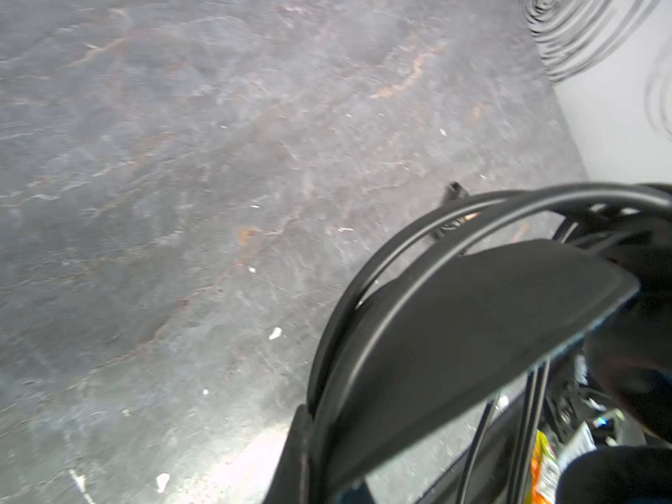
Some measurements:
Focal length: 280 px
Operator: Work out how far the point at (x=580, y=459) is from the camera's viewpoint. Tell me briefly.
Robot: The camera is 14.6 cm from the point at (x=580, y=459).
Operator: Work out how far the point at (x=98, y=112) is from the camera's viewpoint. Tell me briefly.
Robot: The camera is 20.3 cm from the point at (x=98, y=112).
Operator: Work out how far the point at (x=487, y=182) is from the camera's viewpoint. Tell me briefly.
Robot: The camera is 40.8 cm from the point at (x=487, y=182).
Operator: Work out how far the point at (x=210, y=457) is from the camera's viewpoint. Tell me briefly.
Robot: The camera is 19.7 cm from the point at (x=210, y=457).
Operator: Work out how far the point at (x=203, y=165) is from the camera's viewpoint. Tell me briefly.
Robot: The camera is 23.2 cm from the point at (x=203, y=165).
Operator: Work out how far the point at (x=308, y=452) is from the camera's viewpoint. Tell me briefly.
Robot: The camera is 7.1 cm from the point at (x=308, y=452).
